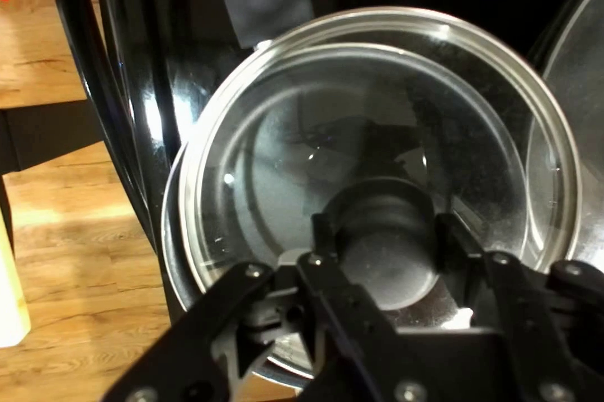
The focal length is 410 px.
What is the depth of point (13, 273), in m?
0.418
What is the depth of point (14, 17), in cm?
103.5
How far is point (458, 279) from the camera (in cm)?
14.3
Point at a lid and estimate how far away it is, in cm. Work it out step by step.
Position in the image: (385, 94)
Edges: (184, 154), (568, 132)
Apparent span = sqrt((568 - 184)^2 + (154 - 132)^2) = 385 px
True span ≈ 18.5 cm
Distance from the camera = focal length * true span / apparent span = 410 * 18.5 / 385 = 19.7 cm
